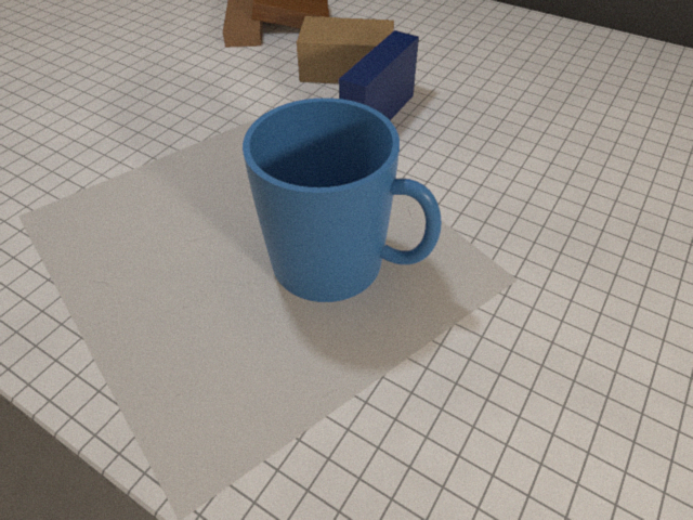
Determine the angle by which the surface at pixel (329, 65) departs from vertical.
0°
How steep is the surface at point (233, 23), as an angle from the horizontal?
0°
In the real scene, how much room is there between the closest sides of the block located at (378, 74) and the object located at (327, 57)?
0.2 inches
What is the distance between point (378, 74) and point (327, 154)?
4.7 inches
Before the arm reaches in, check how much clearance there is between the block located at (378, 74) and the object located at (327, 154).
3.6 inches
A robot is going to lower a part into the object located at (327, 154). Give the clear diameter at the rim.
3.4 inches
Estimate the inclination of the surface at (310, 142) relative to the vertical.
3°
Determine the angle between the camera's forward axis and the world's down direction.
42°
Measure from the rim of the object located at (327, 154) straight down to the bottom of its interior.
4.0 inches
